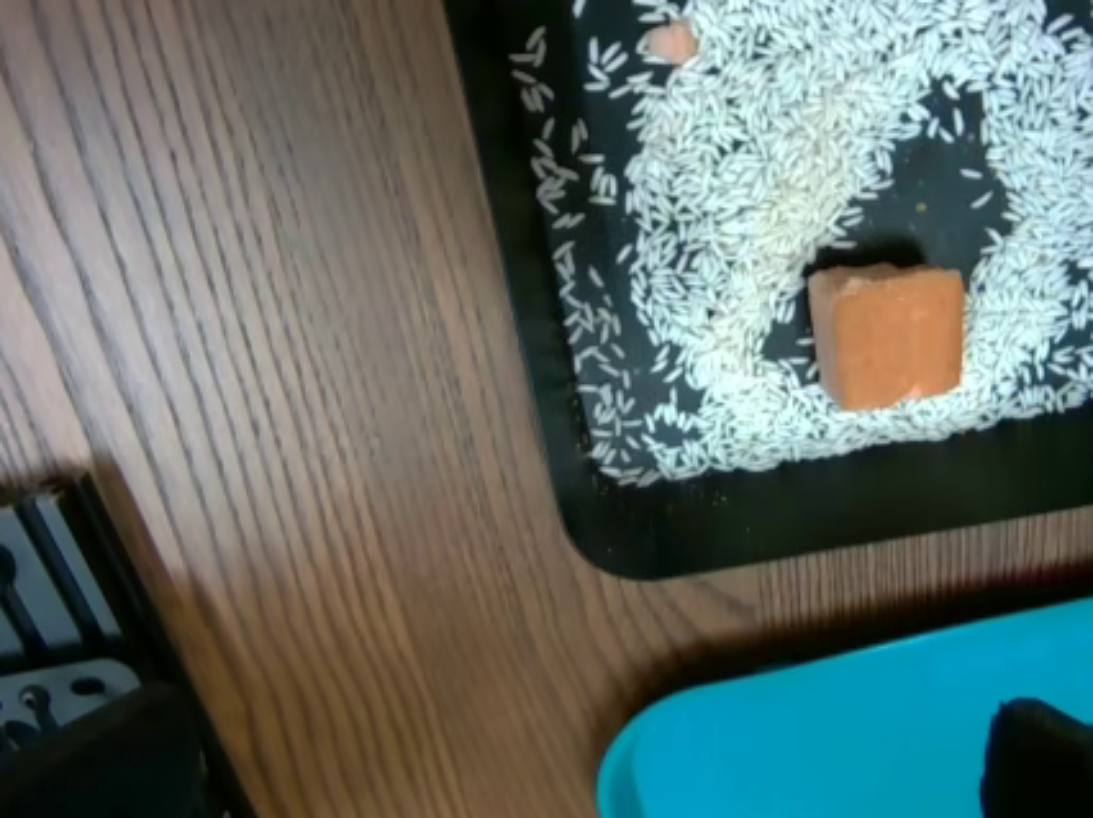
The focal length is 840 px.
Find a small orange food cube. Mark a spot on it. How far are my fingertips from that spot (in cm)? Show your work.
Where the fingertips would meet: pixel (585, 731), depth ≈ 9.5 cm
Small orange food cube: pixel (889, 314), depth ≈ 22.3 cm
Forward = object depth − fingertip depth = 22.3 − 9.5 = 12.8 cm
Right of the fingertips ≈ 8.0 cm
Down from the fingertips ≈ -6.6 cm
Total distance = √(forward² + right² + down²) = √(12.8² + 8.0² + (-6.6)²) = 16.5 cm
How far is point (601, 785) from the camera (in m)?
0.307
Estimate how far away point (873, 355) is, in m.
0.228
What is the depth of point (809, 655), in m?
0.301
